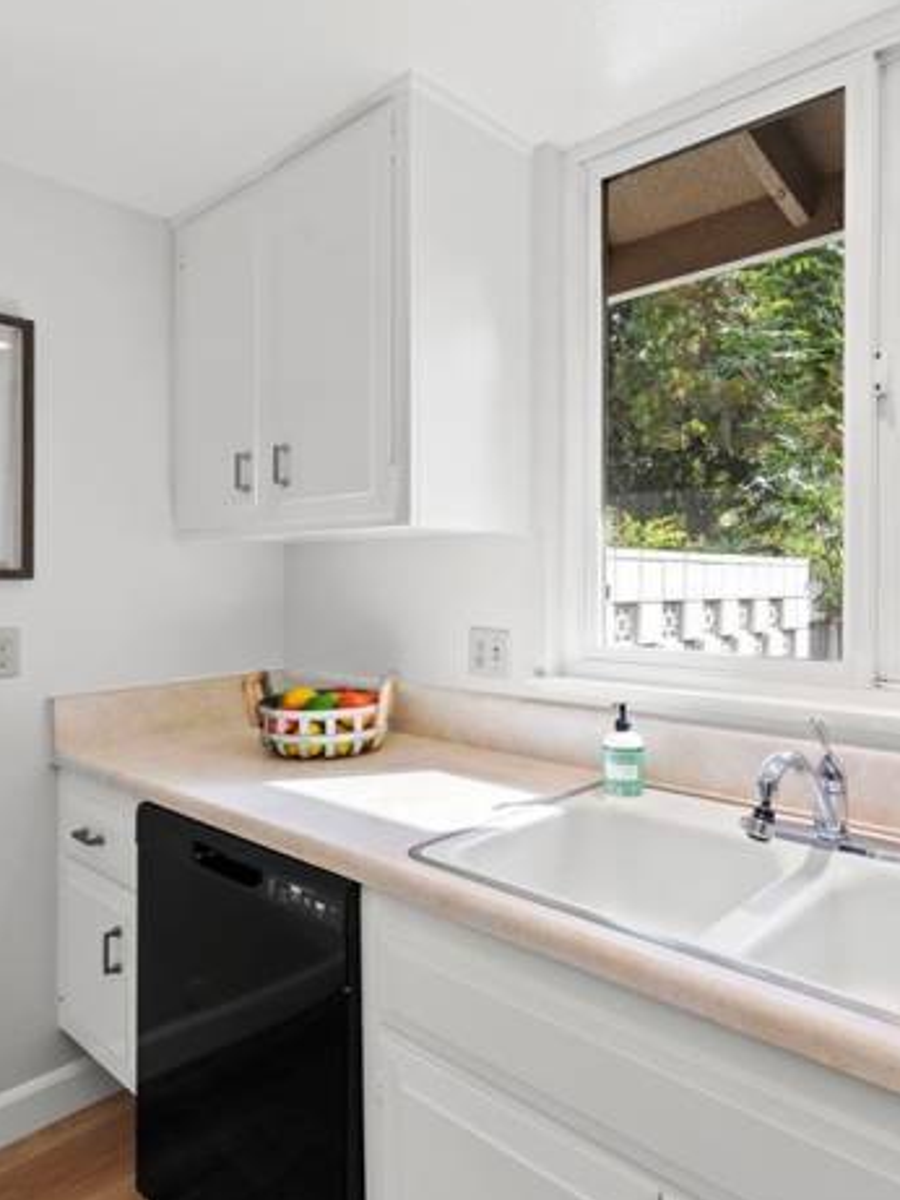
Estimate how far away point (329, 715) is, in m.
1.838
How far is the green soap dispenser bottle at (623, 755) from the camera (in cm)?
149.2
